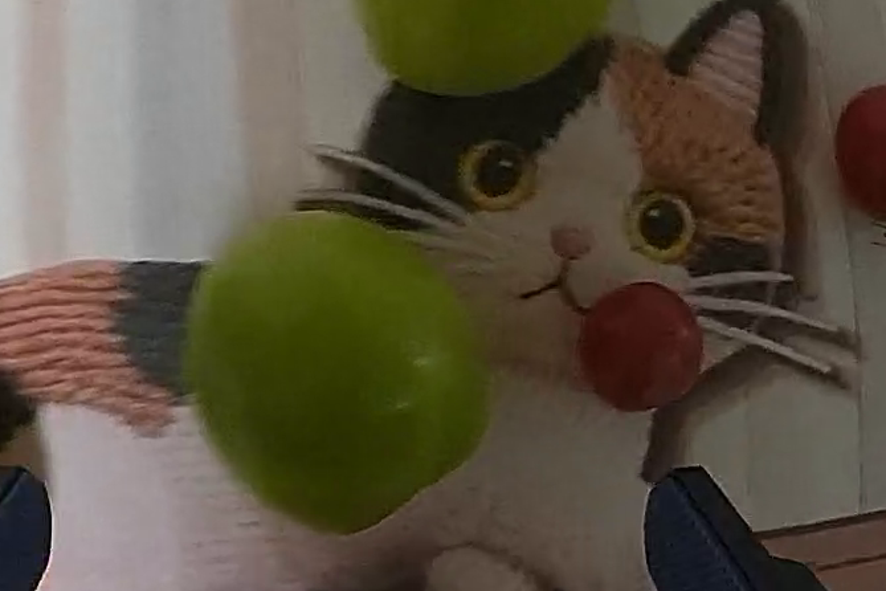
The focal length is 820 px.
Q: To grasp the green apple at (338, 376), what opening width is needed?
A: 2.1 inches.
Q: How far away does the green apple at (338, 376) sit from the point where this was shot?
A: 5.5 inches.
